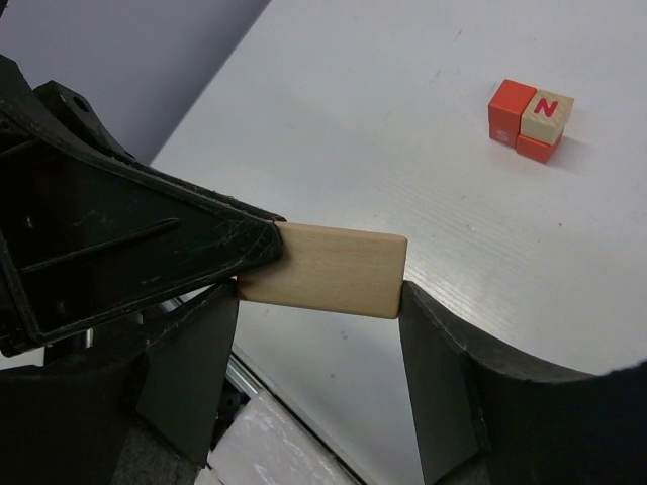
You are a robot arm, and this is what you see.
- Suppose I flip the picture like a mirror. Where does the pale tan wooden block at pixel 331,270 land relative to the red-orange wooden block at pixel 511,100: right or left?
- Right
- Would pushing the pale tan wooden block at pixel 331,270 toward the red-orange wooden block at pixel 511,100 send it rightward in this image?
- Yes
